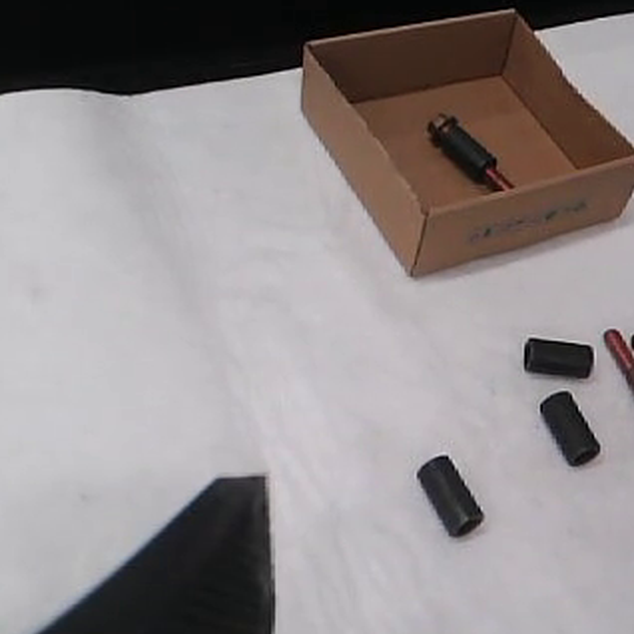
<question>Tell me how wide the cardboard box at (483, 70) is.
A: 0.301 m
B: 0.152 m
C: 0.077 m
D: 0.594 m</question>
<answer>B</answer>
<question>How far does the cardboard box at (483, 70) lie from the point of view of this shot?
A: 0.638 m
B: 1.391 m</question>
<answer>A</answer>
